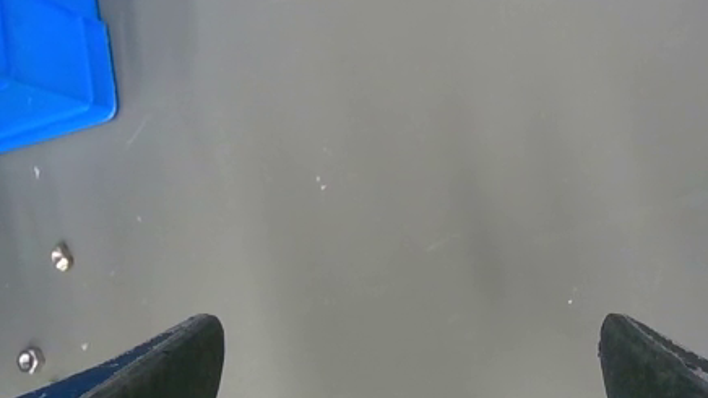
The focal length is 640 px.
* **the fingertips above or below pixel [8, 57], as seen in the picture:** below
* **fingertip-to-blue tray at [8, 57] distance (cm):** 25.0
